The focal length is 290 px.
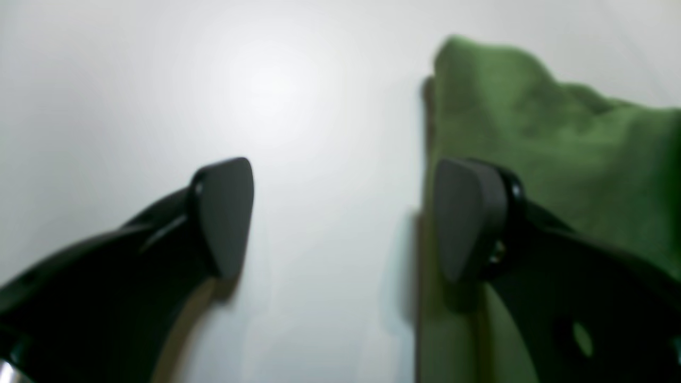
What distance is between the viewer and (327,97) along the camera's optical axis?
0.13 metres

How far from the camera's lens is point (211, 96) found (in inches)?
4.68

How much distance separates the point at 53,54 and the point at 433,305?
176mm

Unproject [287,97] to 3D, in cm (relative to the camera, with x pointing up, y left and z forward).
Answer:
(4.3, 2.6, 12.7)

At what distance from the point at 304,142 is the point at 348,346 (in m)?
0.08

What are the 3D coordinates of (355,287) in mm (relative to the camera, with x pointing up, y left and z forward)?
(-37, -4, 116)

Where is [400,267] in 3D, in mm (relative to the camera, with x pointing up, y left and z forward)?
(-31, -23, 122)

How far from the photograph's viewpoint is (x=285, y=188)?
0.389ft

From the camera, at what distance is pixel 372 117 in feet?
0.44

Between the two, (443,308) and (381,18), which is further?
(381,18)

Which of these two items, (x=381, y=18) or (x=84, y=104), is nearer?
(x=84, y=104)

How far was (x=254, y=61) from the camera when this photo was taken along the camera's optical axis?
12.6 cm

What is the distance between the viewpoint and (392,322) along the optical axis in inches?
4.58

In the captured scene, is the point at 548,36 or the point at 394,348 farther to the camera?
the point at 548,36

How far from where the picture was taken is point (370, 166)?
12.9cm

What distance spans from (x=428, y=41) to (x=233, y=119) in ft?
0.35

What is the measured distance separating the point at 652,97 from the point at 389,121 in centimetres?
18.2

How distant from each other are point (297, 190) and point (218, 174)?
0.152 ft

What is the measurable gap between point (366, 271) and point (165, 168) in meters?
0.09

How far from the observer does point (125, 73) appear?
0.11 metres

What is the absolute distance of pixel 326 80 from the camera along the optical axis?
132mm
